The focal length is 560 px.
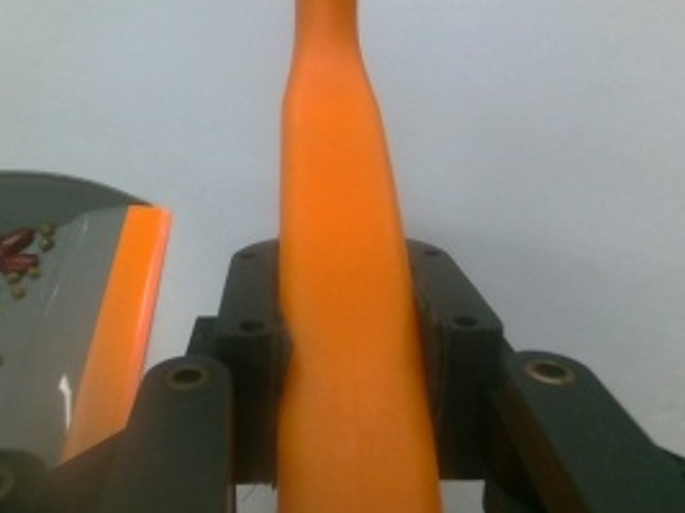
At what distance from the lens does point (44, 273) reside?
0.204m

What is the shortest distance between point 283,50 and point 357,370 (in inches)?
9.80

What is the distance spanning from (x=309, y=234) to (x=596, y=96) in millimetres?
203

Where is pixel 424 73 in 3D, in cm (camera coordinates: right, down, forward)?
(3.9, -8.8, 27.2)

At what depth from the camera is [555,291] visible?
7.47 inches

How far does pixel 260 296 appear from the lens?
0.087m

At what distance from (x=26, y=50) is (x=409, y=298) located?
326mm

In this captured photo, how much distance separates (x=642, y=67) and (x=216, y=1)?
234mm

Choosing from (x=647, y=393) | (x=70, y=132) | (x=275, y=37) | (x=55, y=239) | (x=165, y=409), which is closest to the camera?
(x=165, y=409)

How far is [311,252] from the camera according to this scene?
95 mm

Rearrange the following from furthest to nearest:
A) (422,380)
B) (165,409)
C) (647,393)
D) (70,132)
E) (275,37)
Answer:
(275,37) > (70,132) > (647,393) > (422,380) > (165,409)

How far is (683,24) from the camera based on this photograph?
11.13 inches

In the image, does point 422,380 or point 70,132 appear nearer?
point 422,380

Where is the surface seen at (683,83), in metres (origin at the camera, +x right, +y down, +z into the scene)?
(0.146, -0.075, 0.254)

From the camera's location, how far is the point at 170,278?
20.0 cm

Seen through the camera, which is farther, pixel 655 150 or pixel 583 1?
pixel 583 1

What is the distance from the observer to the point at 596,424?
64 mm

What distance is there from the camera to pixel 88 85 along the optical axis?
0.935ft

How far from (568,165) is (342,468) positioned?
187 mm

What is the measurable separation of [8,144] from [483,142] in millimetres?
222

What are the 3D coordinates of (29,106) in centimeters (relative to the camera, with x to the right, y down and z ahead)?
(-16.5, -7.9, 27.7)

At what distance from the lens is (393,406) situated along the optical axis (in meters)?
0.080

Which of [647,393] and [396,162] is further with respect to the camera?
[396,162]
